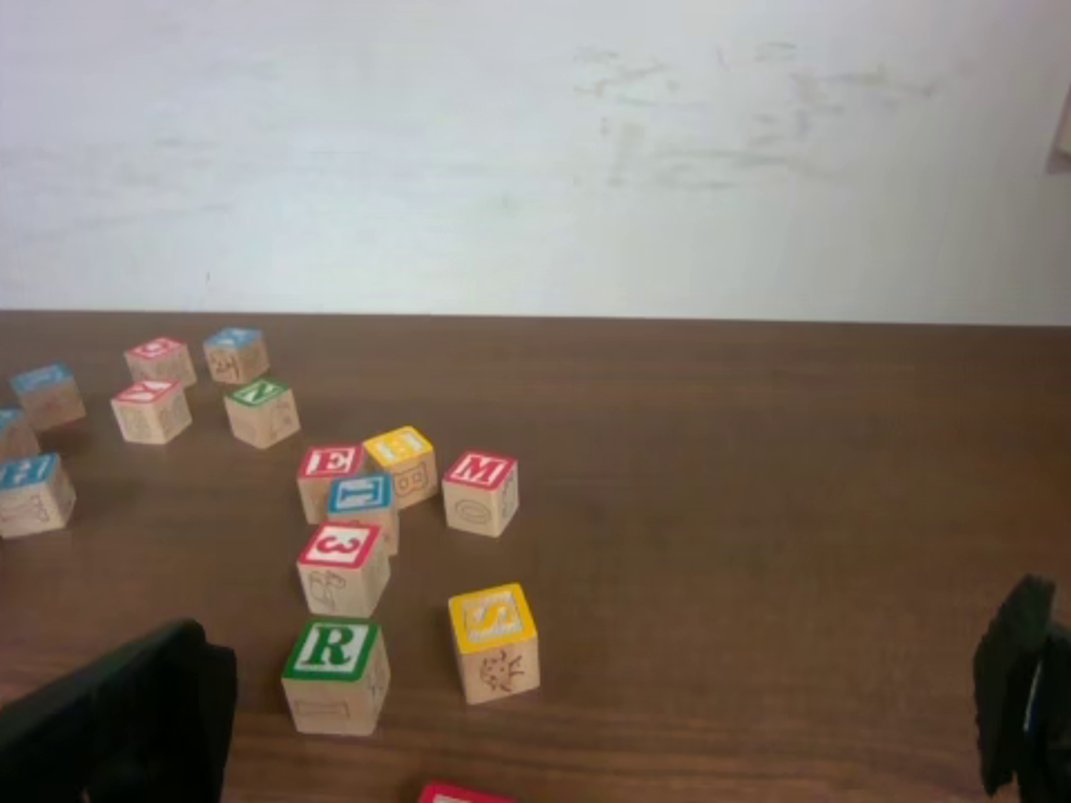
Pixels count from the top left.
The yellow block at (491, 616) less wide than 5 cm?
yep

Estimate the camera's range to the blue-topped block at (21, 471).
It's roughly 37.9 cm from the lens.

